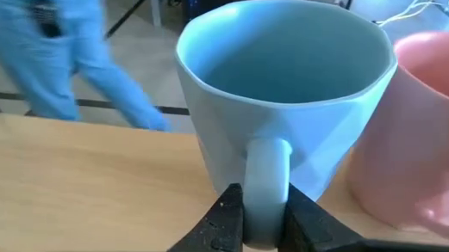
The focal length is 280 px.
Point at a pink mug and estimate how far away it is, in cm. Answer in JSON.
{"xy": [437, 151], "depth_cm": 13.2}
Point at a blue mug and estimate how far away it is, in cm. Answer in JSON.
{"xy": [282, 116], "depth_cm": 9.5}
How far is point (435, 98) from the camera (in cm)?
12.1
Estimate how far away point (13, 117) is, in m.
0.25
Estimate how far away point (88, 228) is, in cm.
17.4
